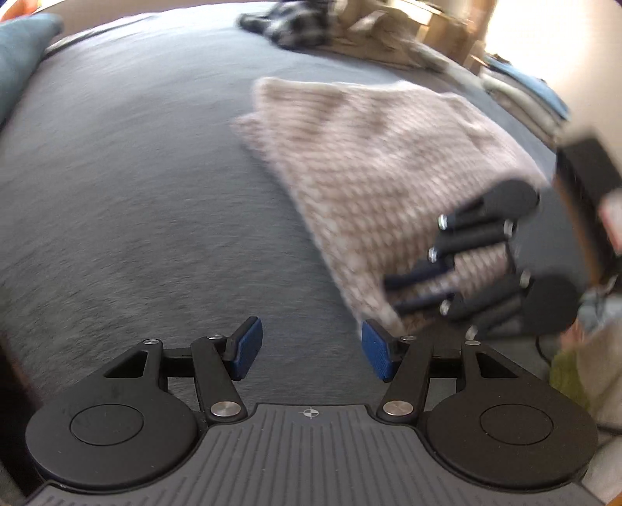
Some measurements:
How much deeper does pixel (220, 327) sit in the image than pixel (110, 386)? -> 111 millimeters
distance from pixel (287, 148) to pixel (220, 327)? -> 144 millimeters
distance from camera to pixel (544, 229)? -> 135 millimeters
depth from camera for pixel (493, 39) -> 1205 millimeters
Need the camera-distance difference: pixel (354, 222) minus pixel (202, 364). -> 116 millimeters
